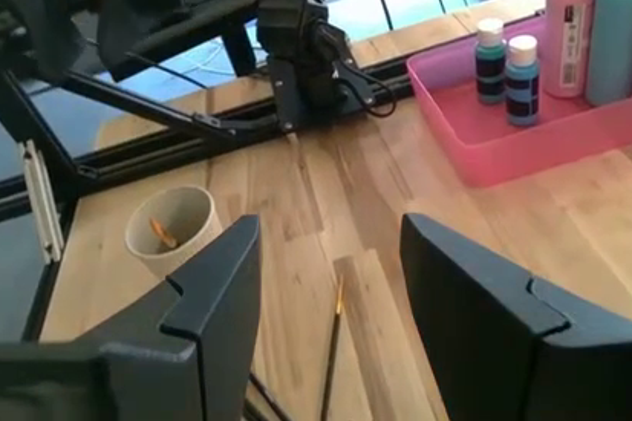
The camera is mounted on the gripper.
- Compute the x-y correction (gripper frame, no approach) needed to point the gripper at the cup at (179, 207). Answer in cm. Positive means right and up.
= [-11.6, -15.9]
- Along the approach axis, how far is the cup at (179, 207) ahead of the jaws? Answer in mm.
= 317
